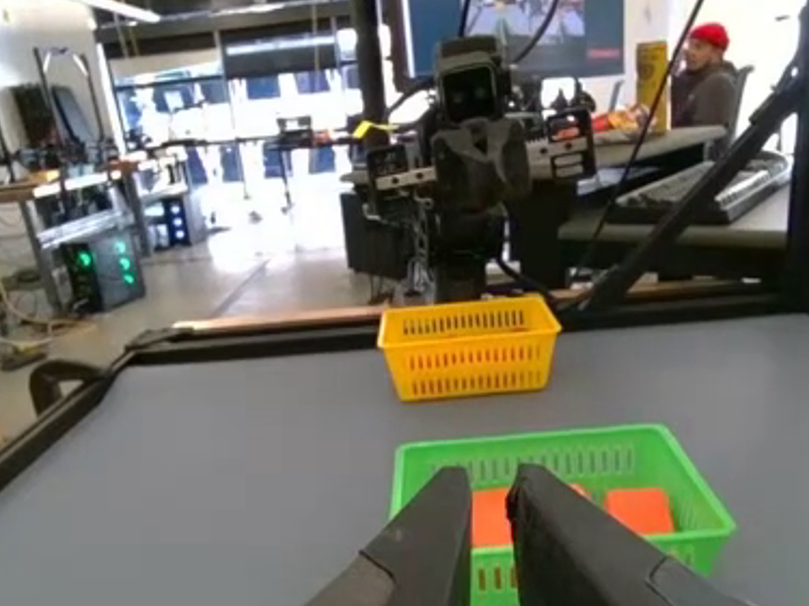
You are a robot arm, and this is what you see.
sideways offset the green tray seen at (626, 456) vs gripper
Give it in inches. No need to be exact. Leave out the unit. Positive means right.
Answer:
4
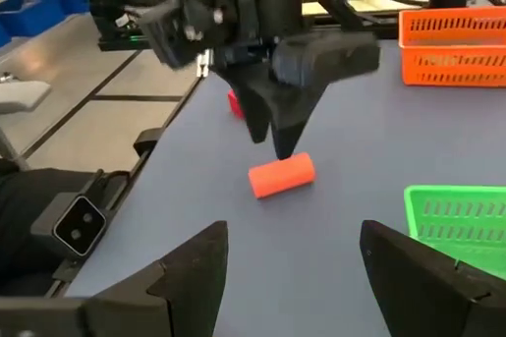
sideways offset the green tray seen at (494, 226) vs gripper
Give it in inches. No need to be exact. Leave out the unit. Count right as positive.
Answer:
6
